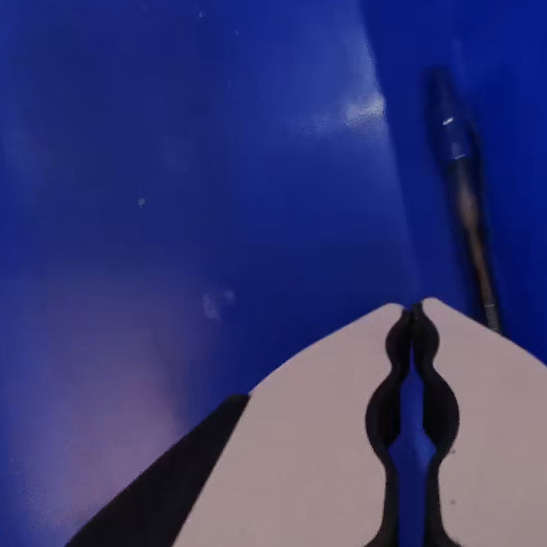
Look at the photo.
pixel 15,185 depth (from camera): 17.5 centimeters
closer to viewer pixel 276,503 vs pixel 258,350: pixel 276,503
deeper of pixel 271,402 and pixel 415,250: pixel 415,250
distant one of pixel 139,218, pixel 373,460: pixel 139,218
